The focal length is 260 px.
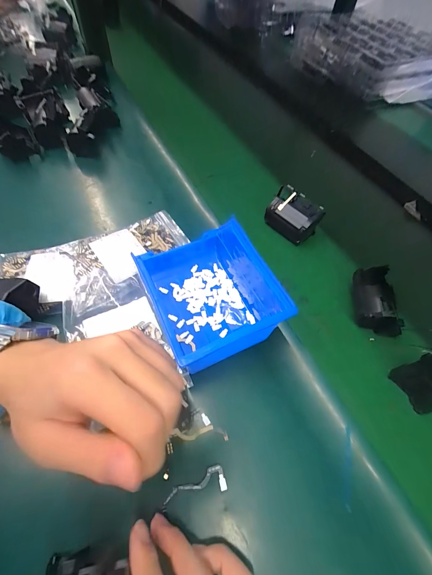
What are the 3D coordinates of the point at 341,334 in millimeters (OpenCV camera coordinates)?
(144, 54, 300)

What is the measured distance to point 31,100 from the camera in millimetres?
481

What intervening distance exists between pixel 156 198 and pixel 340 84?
0.67 metres

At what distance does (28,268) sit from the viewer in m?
0.30

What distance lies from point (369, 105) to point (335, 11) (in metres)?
0.39

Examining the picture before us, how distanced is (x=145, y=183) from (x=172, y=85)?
61.8 centimetres

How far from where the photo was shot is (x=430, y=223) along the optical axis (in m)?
0.41

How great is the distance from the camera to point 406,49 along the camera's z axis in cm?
66.7

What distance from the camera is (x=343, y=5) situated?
2.476 feet

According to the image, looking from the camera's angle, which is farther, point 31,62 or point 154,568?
point 31,62

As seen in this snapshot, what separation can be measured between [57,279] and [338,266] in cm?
34.3

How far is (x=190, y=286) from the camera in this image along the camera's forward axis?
30.0cm

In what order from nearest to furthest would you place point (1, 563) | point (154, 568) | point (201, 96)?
1. point (154, 568)
2. point (1, 563)
3. point (201, 96)

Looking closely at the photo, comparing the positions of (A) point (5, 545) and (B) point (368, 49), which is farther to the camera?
(B) point (368, 49)

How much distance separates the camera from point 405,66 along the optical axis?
59.7 centimetres

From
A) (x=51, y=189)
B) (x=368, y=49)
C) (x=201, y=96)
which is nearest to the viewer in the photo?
(x=51, y=189)

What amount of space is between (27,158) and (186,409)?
1.471 feet

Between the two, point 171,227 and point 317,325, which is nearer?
point 317,325

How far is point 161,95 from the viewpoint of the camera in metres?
0.87

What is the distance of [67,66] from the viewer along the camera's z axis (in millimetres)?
517

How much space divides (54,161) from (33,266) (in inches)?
8.99

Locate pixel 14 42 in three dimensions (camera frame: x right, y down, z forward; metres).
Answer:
(-0.503, -0.611, 0.660)

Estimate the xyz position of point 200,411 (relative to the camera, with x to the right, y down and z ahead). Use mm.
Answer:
(-14, 114, 236)
